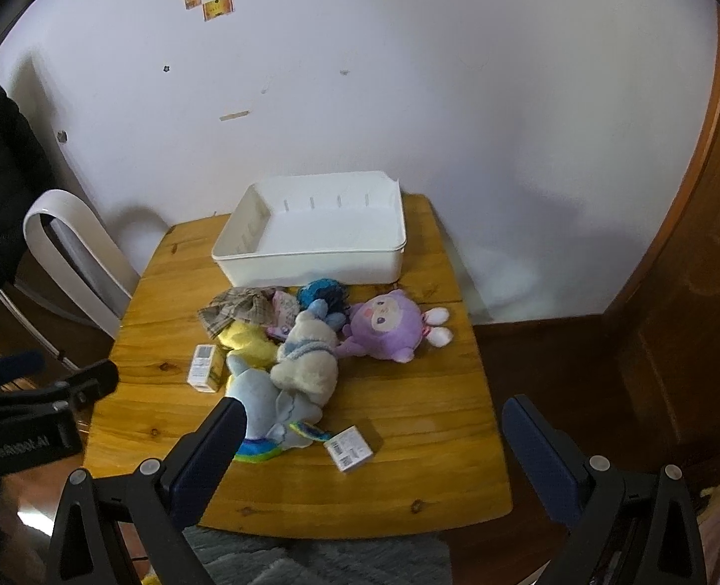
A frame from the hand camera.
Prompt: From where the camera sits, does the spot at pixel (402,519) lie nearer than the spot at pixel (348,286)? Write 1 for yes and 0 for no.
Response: 1

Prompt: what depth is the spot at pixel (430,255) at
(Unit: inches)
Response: Close to 20.6 in.

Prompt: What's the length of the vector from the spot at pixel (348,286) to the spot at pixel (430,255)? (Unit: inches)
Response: 6.1 in

